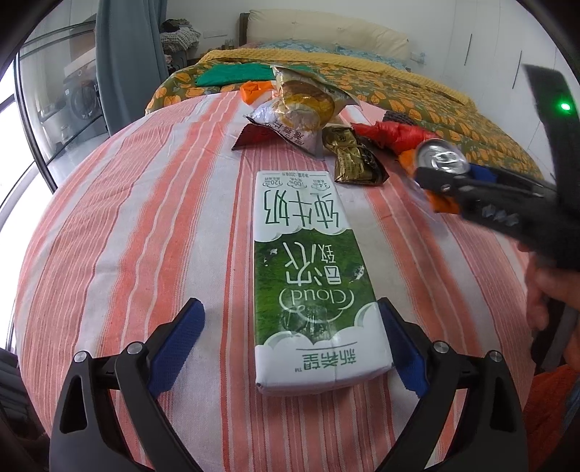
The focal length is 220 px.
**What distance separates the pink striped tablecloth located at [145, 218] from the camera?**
0.153 m

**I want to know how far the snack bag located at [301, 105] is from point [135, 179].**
0.181 m

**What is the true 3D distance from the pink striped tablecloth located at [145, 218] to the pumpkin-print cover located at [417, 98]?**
0.867 m

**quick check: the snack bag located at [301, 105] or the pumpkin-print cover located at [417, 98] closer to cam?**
the snack bag

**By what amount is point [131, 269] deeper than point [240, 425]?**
0.047 m

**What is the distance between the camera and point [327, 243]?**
0.096 m

